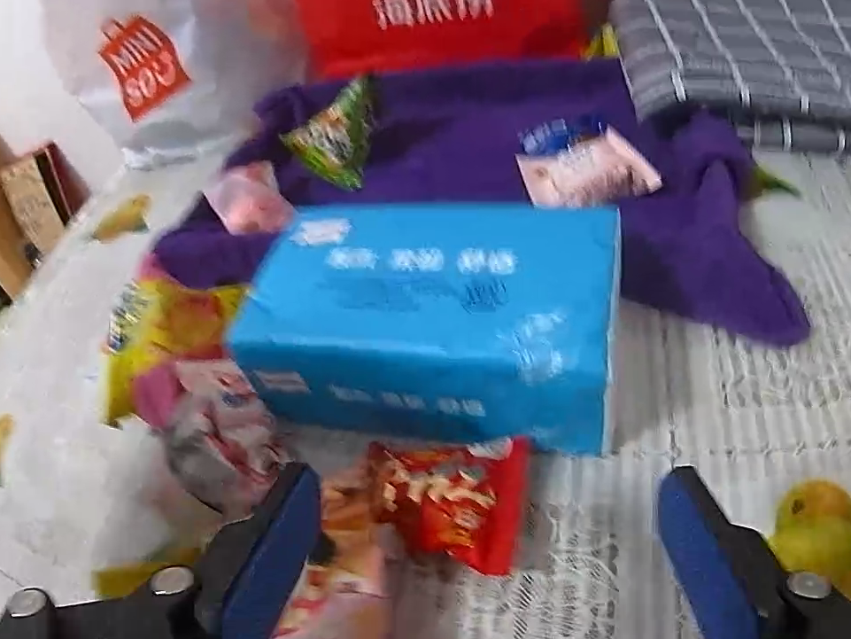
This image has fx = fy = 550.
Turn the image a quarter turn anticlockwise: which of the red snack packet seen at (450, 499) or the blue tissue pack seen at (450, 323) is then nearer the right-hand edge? the red snack packet
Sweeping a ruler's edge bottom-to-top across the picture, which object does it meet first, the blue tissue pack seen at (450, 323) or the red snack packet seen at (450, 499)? the red snack packet
